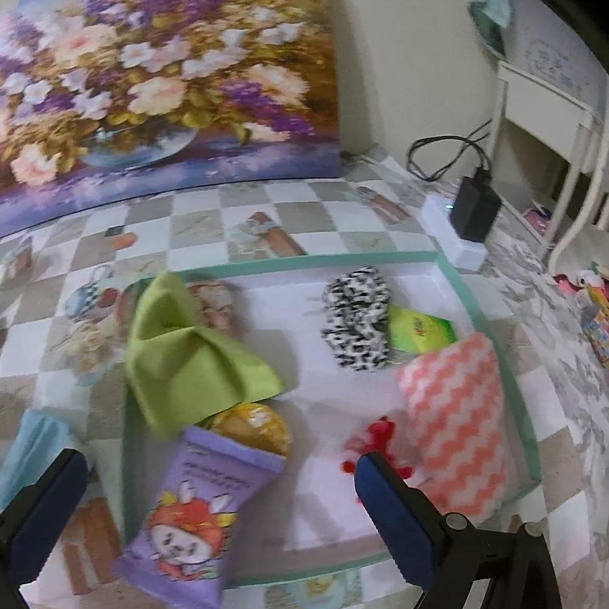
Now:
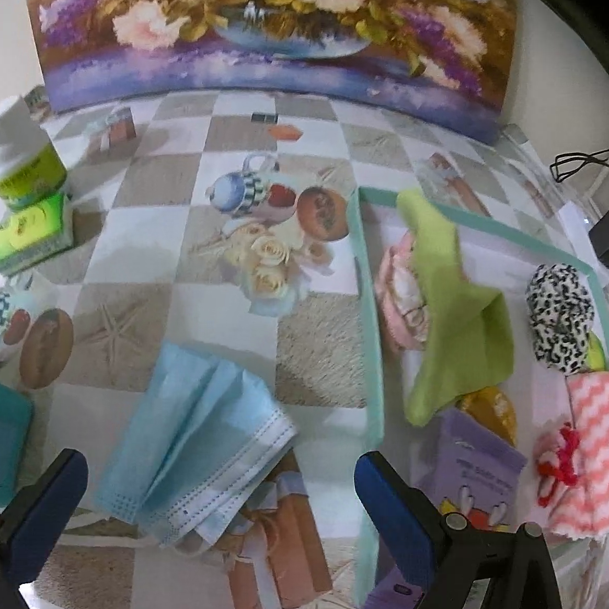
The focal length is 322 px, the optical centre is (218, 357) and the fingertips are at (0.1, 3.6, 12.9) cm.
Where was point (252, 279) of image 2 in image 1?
[80, 362]
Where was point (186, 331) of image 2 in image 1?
[42, 401]
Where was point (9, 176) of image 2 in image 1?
out of view
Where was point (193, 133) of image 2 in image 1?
[65, 257]
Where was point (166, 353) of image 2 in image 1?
[24, 415]
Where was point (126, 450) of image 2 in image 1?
[0, 475]
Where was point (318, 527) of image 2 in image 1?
[115, 521]
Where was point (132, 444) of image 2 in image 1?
[3, 467]
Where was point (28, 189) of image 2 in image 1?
out of view
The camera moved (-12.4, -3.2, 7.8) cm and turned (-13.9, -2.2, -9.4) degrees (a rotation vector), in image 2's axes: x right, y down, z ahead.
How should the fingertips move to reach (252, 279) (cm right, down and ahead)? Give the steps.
In image 1: (80, 362)
Lens distortion: too large to triangulate
Estimated depth: about 18.2 cm
Right of the camera = (x - centre x) * depth / focal length = (252 - 218) * 18.2 / 322 = 1.9 cm
Down from the camera = (y - centre y) * depth / focal length = (279 - 357) * 18.2 / 322 = -4.4 cm
From the fingertips = (right, down, depth) - fingertips = (1.9, -4.4, 18.2) - (0.1, 3.6, 12.9) = (1.8, -8.0, 5.3) cm
Would closing now pinch that exact spot? no
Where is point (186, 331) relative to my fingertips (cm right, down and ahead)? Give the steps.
In image 1: (42, 401)
Lens distortion: too large to triangulate
Estimated depth: about 17.4 cm
Right of the camera = (x - centre x) * depth / focal length = (186 - 218) * 17.4 / 322 = -1.7 cm
Down from the camera = (y - centre y) * depth / focal length = (331 - 357) * 17.4 / 322 = -1.4 cm
From the fingertips = (right, down, depth) - fingertips = (-1.7, -1.4, 17.4) - (0.1, 3.6, 12.9) = (-1.8, -5.0, 4.5) cm
Would closing now pinch that exact spot? no
